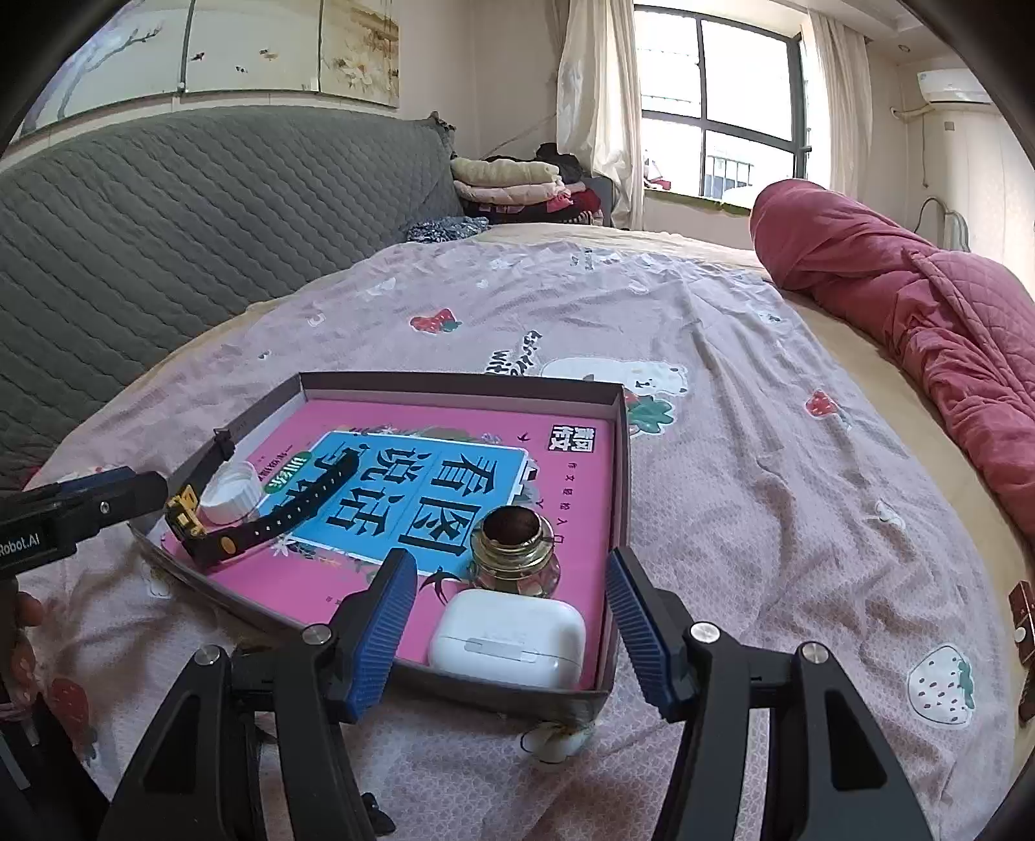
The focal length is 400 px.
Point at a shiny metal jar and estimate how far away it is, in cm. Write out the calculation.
Pixel: (512, 544)
Edge pixels: (472, 551), (554, 551)
Span in the image = 554 − 472 = 82 px
True span ≈ 3.5 cm
Distance = focal length × true span ÷ span in the image = 400 × 3.5 ÷ 82 = 17.1 cm
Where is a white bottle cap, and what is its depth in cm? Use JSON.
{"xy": [231, 495], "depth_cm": 21.6}
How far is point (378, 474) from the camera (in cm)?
25.4
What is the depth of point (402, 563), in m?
0.106
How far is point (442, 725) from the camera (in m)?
0.131
